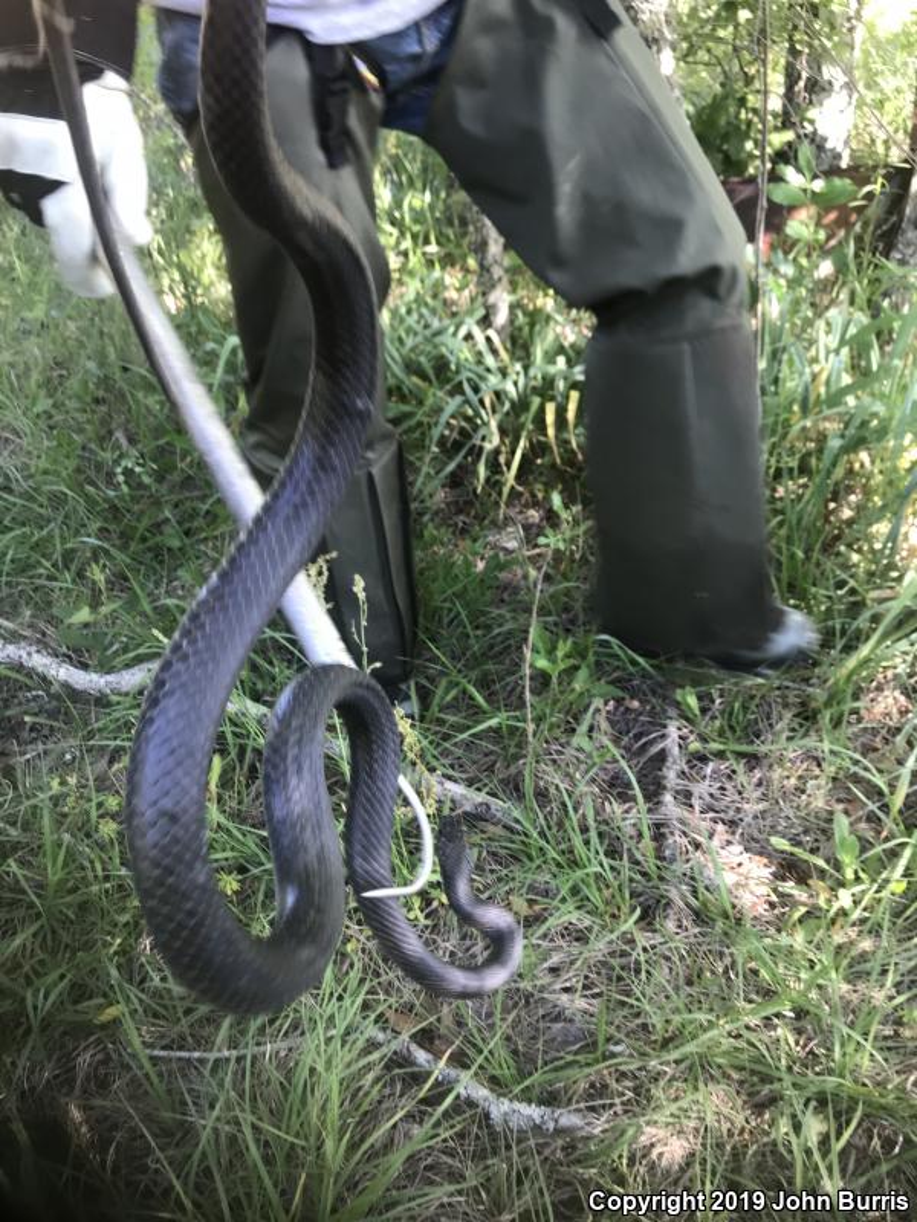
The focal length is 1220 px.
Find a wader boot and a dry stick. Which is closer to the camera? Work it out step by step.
Wader boot: at (289, 359), depth ≈ 138.9 cm
Dry stick: at (439, 1073), depth ≈ 124.0 cm
Comparison: 124.0 < 138.9
Closer: dry stick
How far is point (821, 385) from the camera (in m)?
1.671
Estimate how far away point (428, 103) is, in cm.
128.4
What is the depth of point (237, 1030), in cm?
128.8
